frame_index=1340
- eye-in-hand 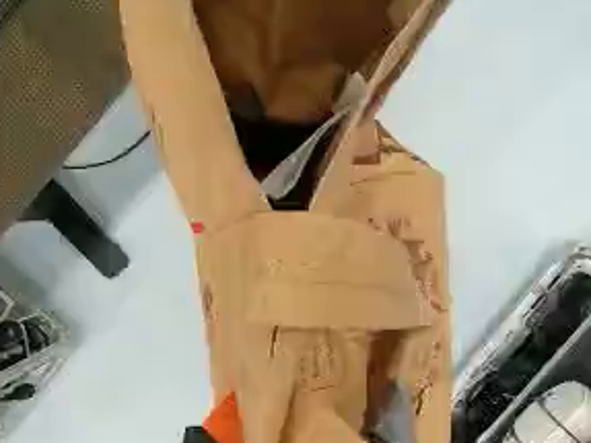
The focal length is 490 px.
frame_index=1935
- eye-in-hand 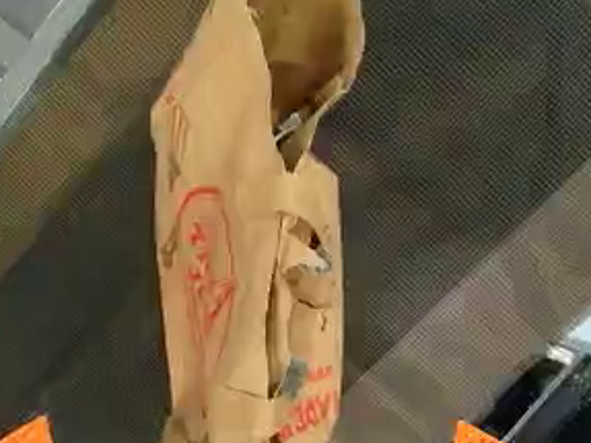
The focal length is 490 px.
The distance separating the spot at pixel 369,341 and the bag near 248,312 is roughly 329 mm.
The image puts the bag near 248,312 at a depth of 259 mm.
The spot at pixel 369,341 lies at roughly 556 mm from the camera.
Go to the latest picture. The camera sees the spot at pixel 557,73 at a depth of 575 mm.
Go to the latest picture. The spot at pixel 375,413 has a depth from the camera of 548 mm.
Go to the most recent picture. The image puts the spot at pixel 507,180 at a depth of 566 mm.
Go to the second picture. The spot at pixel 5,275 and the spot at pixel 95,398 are 190 mm apart.
